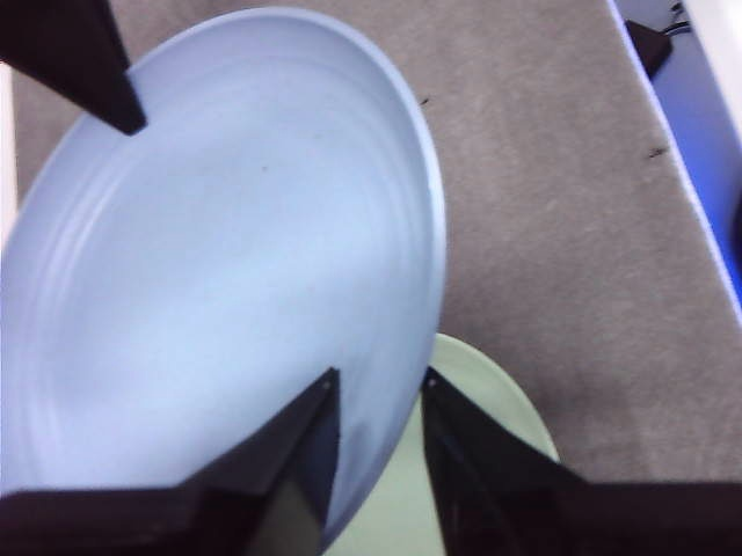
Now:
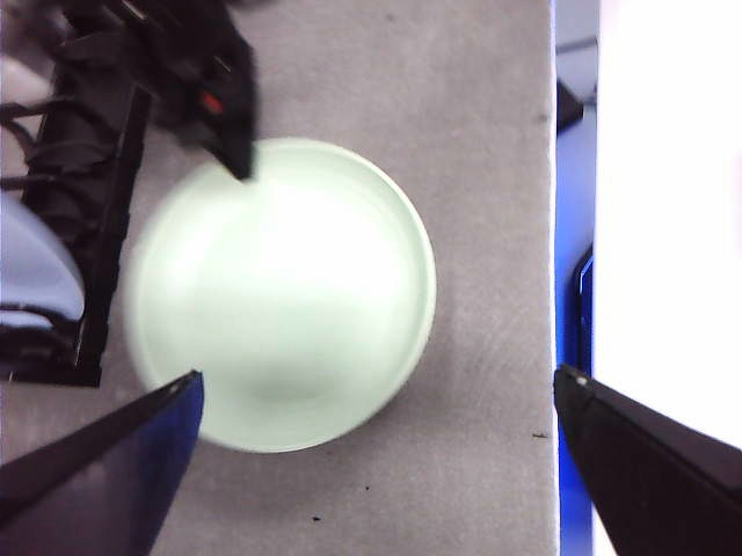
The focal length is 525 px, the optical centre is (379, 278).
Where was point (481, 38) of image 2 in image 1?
[540, 84]
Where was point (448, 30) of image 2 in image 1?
[497, 90]
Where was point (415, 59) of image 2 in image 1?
[472, 137]
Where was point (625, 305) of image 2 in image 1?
out of view
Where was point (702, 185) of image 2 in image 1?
out of view
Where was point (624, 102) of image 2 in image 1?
out of view
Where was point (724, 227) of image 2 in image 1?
out of view
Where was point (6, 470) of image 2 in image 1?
on the gripper
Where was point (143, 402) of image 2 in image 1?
on the gripper
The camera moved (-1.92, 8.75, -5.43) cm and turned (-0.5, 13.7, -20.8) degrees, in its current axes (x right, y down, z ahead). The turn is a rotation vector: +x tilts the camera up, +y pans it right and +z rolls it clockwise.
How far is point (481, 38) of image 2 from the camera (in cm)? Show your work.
Match in image 1: (540, 84)
Lens distortion: small
Corrected for the turn = (540, 84) rotated by (0.5, -13.7, 20.8) degrees = (468, 134)
Parallax in y = 134 - 38 = 96 px
Pixels from centre = 134 - 278 = -144 px
Depth = (focal length · move down - pixels from centre · move ahead) / parallax = (525 · 8.75 - (-144) · (-5.43)) / 96 = (4593.75 - 781.92) / 96 = 3811.83 / 96 = 39.7 cm
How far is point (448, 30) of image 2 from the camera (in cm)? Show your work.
Match in image 1: (497, 90)
Lens distortion: small
Corrected for the turn = (497, 90) rotated by (0.5, -13.7, 20.8) degrees = (430, 122)
Parallax in y = 122 - 30 = 92 px
Pixels from centre = 122 - 278 = -156 px
Depth = (focal length · move down - pixels from centre · move ahead) / parallax = (525 · 8.75 - (-156) · (-5.43)) / 92 = (4593.75 - 847.08) / 92 = 3746.67 / 92 = 40.7 cm
